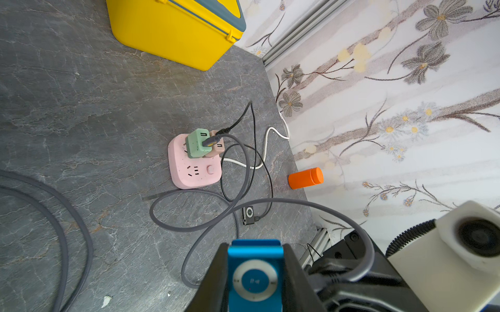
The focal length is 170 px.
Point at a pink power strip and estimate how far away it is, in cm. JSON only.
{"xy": [193, 172], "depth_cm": 32.8}
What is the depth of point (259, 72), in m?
0.711
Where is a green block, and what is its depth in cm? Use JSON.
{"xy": [197, 151], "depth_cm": 30.5}
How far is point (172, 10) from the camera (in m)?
0.285
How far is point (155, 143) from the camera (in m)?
0.320
